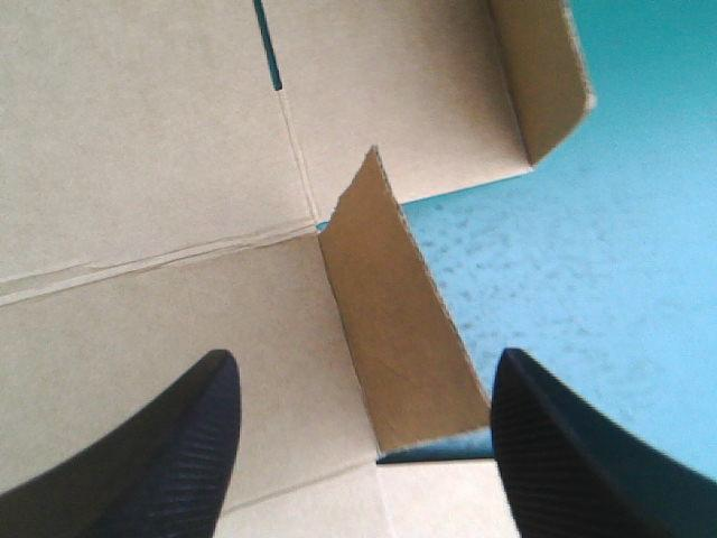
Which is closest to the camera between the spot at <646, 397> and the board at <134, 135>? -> The board at <134, 135>.
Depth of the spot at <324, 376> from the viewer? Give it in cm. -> Approximately 22.9 cm.
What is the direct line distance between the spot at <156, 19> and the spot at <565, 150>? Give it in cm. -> Approximately 19.1 cm.
